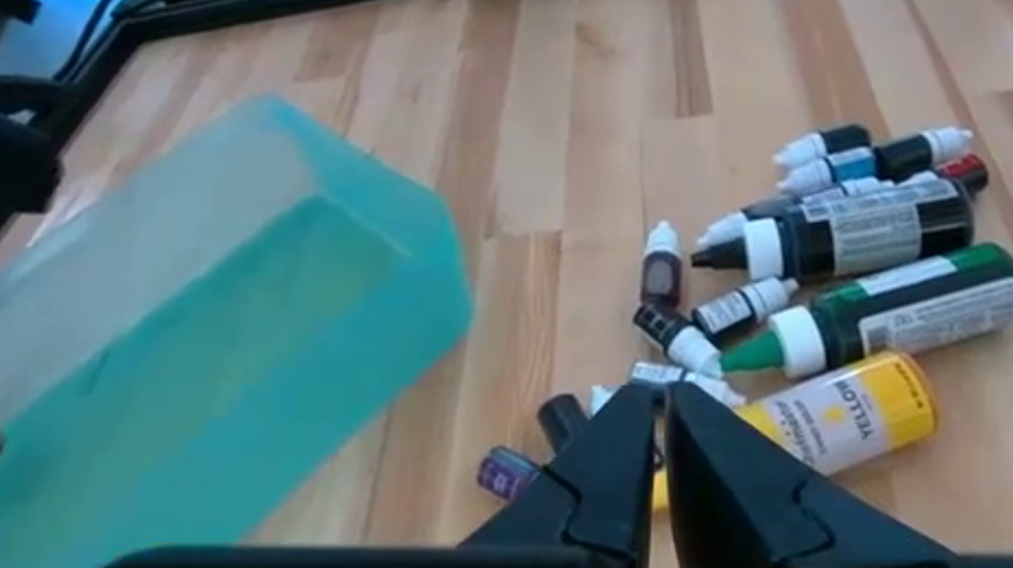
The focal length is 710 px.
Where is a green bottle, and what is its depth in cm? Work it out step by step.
Location: (937, 301)
Edges: (860, 280), (880, 349)
Span in pixels = sqrt((880 - 860)**2 + (349 - 280)**2) = 72 px
True span ~ 2.8 cm
Depth = focal length * true span / span in pixels = 710 * 2.8 / 72 = 27.6 cm
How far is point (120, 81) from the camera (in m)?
0.580
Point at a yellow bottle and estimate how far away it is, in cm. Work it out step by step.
Location: (857, 412)
Edges: (822, 374), (856, 461)
Span in pixels = sqrt((856 - 822)**2 + (461 - 374)**2) = 93 px
True span ~ 3.3 cm
Depth = focal length * true span / span in pixels = 710 * 3.3 / 93 = 25.2 cm
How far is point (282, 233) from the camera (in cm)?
41.8
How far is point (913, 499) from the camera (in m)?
0.258
